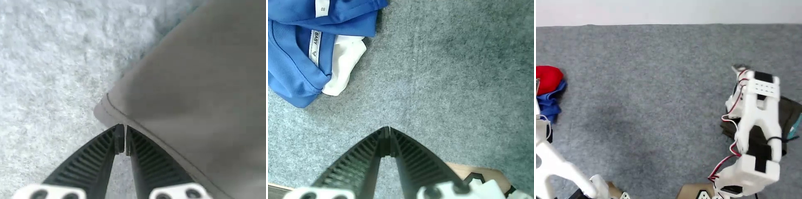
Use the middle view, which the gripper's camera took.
Operator: From where this photo was taken, how far away is the white shirt at (345, 62)? Answer in a sentence.
Robot: Looking through the camera, the white shirt at (345, 62) is about 22.2 cm away.
Operator: At what distance from the camera does the blue shirt at (297, 62) appear? Answer in a sentence.
Robot: The blue shirt at (297, 62) lies at roughly 20.5 cm from the camera.
Operator: From where the camera stands, is the surface at (383, 171) or the surface at (515, 165) closer? Answer in a sentence.
Robot: When the surface at (383, 171) and the surface at (515, 165) are compared by distance to the camera, the closer is the surface at (515, 165).
Operator: How far back from the lens is the surface at (297, 109)? Answer in a sentence.
Robot: The surface at (297, 109) lies at roughly 27.2 cm from the camera.
Operator: Which is farther out, the surface at (469, 181) or the surface at (278, 65)? Answer in a sentence.
Robot: Of the two, the surface at (469, 181) and the surface at (278, 65), the farther is the surface at (469, 181).
